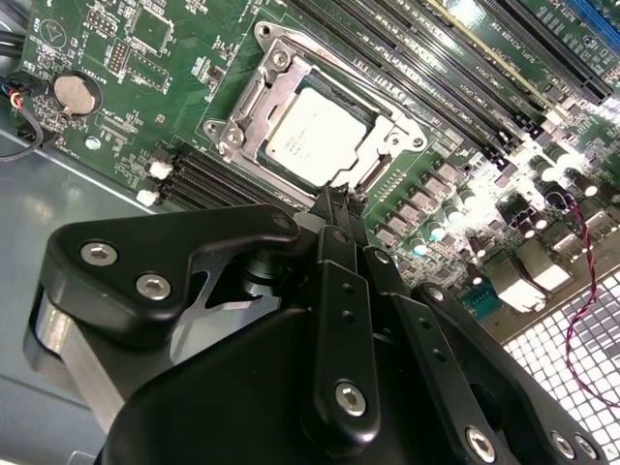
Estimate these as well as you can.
Input: What's nearer the camera in this picture, the spot at x=496, y=352 or the spot at x=264, y=58? Answer in a sentence.
Output: Between the spot at x=496, y=352 and the spot at x=264, y=58, the one that comes first in depth is the spot at x=496, y=352.
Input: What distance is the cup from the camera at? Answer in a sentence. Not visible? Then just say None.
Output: None
Input: In this photo, does the spot at x=573, y=358 lie less than 10 cm from the point the shot was taken from? Yes or no?
Output: no
Input: From the camera, how far is the cpu? Answer in a sentence. Not visible? Then just say None.
Output: The cpu lies at roughly 19.7 cm from the camera.
